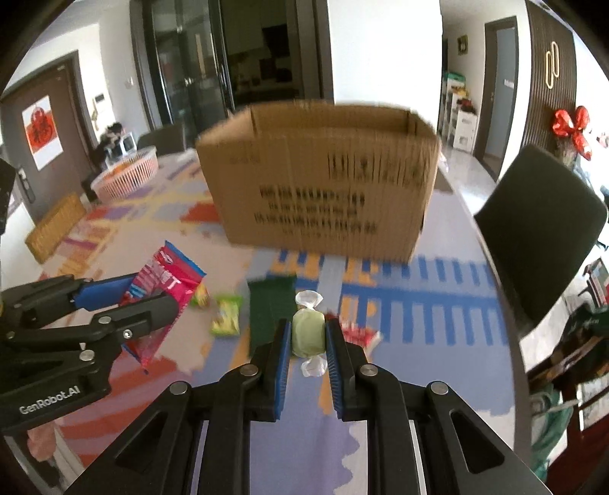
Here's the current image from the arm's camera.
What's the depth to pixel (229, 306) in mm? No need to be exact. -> Looks like 222 mm.
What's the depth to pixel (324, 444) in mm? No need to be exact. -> Looks like 141 mm.
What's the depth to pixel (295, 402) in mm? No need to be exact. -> Looks like 168 mm.
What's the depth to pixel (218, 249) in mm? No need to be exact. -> Looks like 305 mm.
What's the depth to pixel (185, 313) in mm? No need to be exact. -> Looks like 235 mm.
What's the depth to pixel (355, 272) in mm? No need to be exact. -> Looks like 260 mm.
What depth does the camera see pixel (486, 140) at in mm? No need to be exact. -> Depth: 2244 mm.
